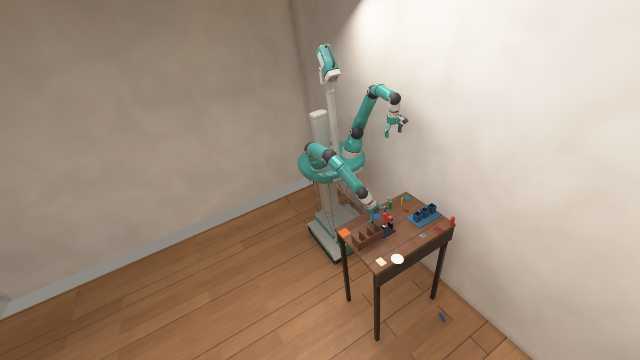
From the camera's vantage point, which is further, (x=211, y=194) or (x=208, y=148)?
(x=211, y=194)

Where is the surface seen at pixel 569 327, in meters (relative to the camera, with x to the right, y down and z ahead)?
(1.270, 0.751, 1.323)

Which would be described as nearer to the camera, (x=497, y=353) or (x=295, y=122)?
(x=497, y=353)

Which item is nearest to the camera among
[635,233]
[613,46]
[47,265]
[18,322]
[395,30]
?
[613,46]

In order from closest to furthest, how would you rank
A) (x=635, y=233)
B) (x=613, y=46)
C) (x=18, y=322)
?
1. (x=613, y=46)
2. (x=635, y=233)
3. (x=18, y=322)

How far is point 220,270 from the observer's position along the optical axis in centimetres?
245.7

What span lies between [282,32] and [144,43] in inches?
47.71

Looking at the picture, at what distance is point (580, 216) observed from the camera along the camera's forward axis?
1.098m

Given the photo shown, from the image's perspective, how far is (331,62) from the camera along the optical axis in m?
1.565

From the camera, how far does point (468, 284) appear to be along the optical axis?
1.850m

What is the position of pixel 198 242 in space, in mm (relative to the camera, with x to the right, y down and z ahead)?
(-1309, 673, 2799)

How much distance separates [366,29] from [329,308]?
6.757 ft

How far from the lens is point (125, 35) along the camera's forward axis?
203.8 centimetres

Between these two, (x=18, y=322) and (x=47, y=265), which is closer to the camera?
(x=18, y=322)

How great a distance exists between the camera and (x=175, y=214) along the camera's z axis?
2893mm

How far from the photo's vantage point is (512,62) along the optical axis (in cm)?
110.1

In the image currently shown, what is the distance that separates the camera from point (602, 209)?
102.4cm

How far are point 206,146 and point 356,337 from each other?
2244 millimetres

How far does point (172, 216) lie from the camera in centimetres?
288.7

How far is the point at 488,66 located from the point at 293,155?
7.885 feet

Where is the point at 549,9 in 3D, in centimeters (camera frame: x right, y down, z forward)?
(82.9, -61.6, 93.9)

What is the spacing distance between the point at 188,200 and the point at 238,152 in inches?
30.22

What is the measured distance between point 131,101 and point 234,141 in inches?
37.54
